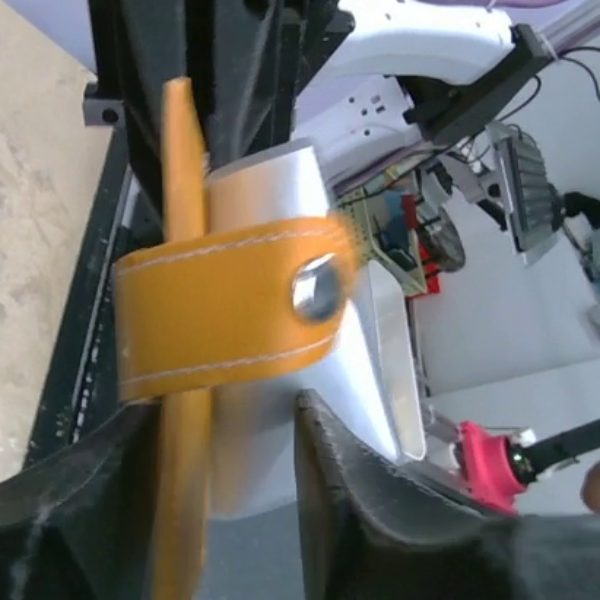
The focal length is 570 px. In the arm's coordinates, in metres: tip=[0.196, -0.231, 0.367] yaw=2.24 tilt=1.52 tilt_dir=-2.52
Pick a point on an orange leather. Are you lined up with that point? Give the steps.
Orange leather: at (205, 311)
Spot straight below the gripper: (231, 401)
Gap right in the image: about -0.027 m
Gap up in the image: about 0.003 m
Image right, in the arm's axes = (cos(yaw), sin(yaw)) = (cos(2.24), sin(2.24)) = (-0.620, 0.784)
Image up, in the arm's axes = (-sin(yaw), cos(yaw)) = (-0.784, -0.620)
Move = gap right * image right + gap up * image up = -0.027 * (-0.620, 0.784) + 0.003 * (-0.784, -0.620) = (0.014, -0.023) m
New position = tip + move = (0.196, -0.231) + (0.014, -0.023) = (0.210, -0.254) m
Length of the move = sqrt(0.014^2 + (-0.023)^2) = 0.027 m
Lined up (within 0.02 m)? 0.027 >= 0.02, so no
